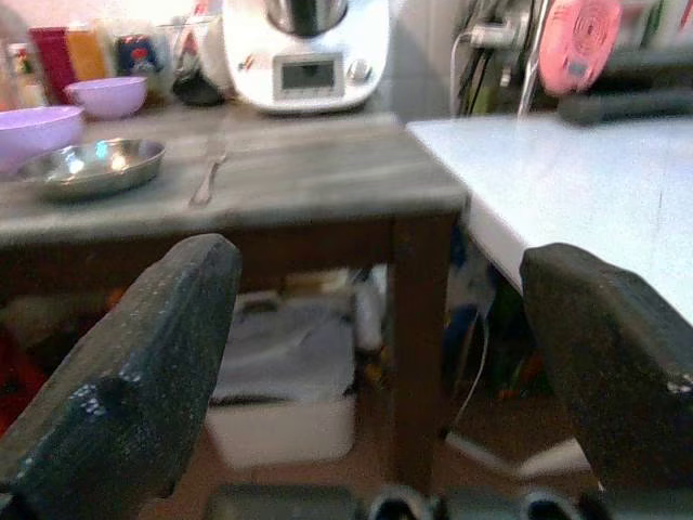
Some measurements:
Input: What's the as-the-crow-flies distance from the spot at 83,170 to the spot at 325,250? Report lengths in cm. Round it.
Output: 31
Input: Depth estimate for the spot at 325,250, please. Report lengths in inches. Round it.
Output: 17
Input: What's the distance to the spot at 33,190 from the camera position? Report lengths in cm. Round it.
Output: 45
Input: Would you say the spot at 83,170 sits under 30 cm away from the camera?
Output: No
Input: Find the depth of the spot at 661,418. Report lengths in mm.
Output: 61
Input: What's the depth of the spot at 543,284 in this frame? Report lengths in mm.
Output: 94
